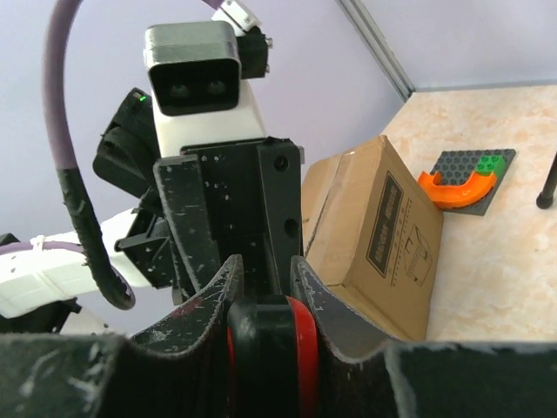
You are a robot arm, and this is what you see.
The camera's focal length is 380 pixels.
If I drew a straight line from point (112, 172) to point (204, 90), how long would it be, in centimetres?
That's roughly 13.4 cm.
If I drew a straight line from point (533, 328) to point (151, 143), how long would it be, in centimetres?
That's roughly 45.2 cm.
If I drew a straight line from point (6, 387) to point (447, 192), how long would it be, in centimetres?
That's roughly 64.2 cm.
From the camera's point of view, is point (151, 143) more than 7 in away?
yes
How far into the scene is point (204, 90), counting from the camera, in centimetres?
Roughly 18.7 cm.
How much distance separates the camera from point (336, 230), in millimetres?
The camera is 470 mm from point (336, 230).
